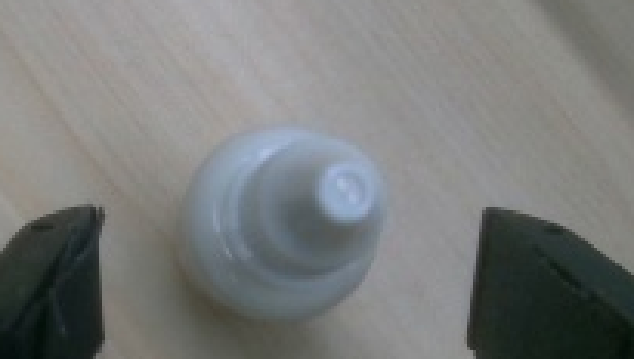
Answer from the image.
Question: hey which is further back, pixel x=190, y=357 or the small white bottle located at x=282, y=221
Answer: pixel x=190, y=357

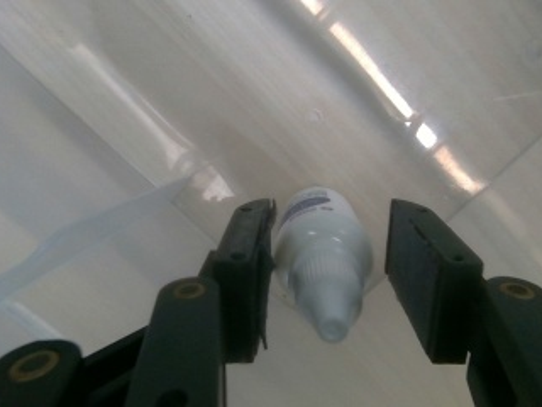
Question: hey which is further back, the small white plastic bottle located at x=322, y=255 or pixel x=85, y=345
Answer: pixel x=85, y=345

